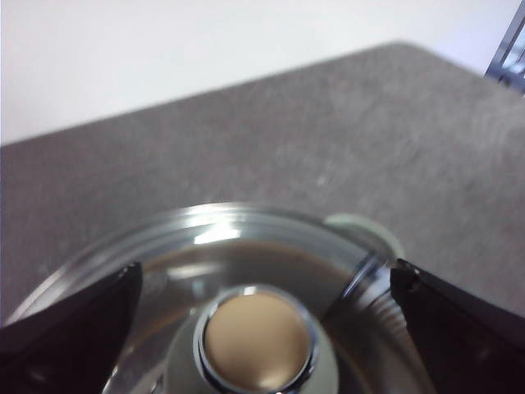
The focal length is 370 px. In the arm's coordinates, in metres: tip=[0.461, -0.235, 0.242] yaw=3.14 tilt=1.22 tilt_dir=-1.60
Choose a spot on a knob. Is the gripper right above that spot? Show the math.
Knob: pixel (255, 341)
Where the gripper would land: (263, 320)
Error right in the image ≈ -0.003 m
Error up in the image ≈ -0.009 m
Image right, in the arm's axes = (cos(yaw), sin(yaw)) = (cos(3.14), sin(3.14)) = (-1.000, 0.002)
Image up, in the arm's axes = (-sin(yaw), cos(yaw)) = (-0.002, -1.000)
Move = error right · image right + error up · image up = -0.003 · (-1.000, 0.002) + (-0.009) · (-0.002, -1.000) = (0.003, 0.009) m
Target = tip + move = (0.461, -0.235) + (0.003, 0.009) = (0.464, -0.226) m
Distance to move = √(0.003² + 0.009²) = 0.009 m
Lined up (within 0.02 m)? 0.009 < 0.02, so yes
